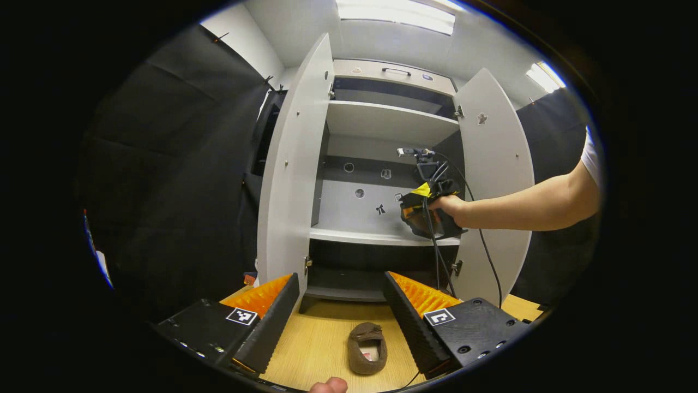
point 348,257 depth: 63.6 cm
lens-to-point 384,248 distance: 63.8 cm
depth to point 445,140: 57.7 cm
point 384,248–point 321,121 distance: 54.0 cm
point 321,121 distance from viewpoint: 40.4 cm
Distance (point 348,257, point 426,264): 32.6 cm
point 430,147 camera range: 70.4 cm
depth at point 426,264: 61.7 cm
